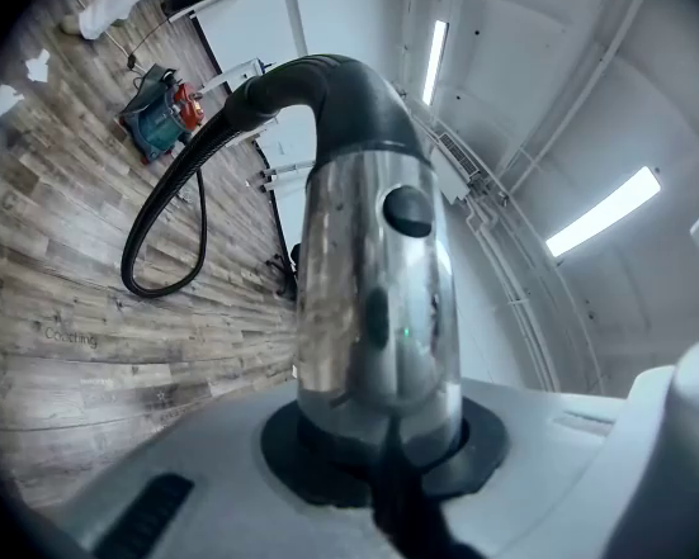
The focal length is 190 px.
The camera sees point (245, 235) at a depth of 201 centimetres.
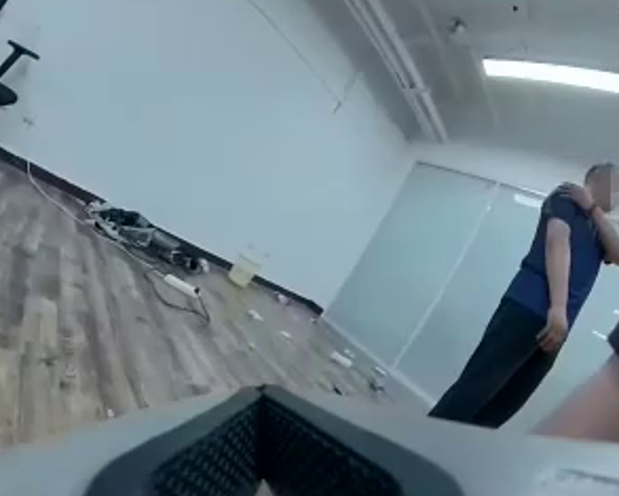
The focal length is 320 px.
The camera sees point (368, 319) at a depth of 377 centimetres.
